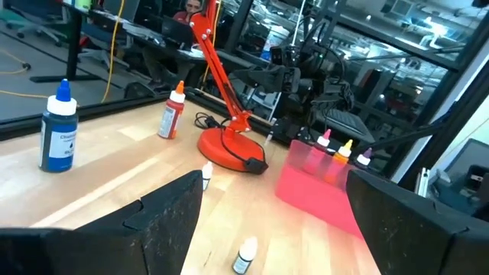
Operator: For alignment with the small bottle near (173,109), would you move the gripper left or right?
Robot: left
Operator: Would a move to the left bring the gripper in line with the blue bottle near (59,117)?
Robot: yes
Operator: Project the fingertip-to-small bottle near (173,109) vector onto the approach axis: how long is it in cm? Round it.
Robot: roughly 38 cm
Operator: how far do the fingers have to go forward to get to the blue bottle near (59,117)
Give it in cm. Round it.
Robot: roughly 18 cm
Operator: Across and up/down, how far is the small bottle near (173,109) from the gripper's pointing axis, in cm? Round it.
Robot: 15 cm left; 5 cm down
